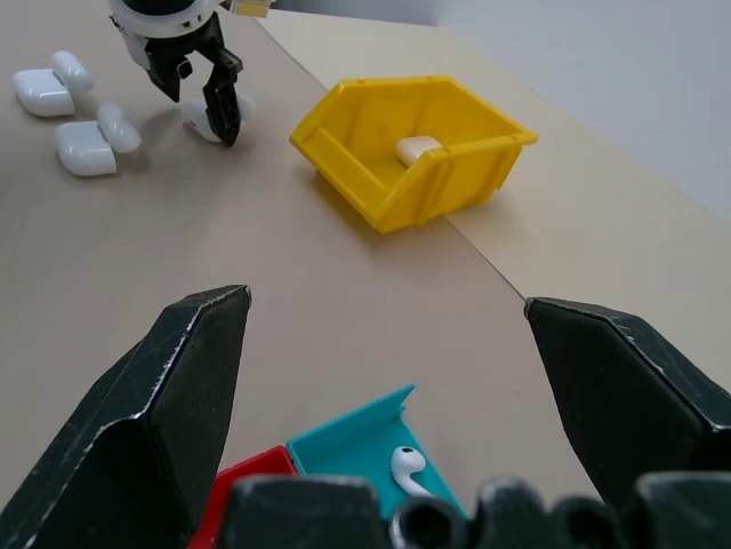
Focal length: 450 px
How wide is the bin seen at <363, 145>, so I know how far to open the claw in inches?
Roughly 5.9 inches.
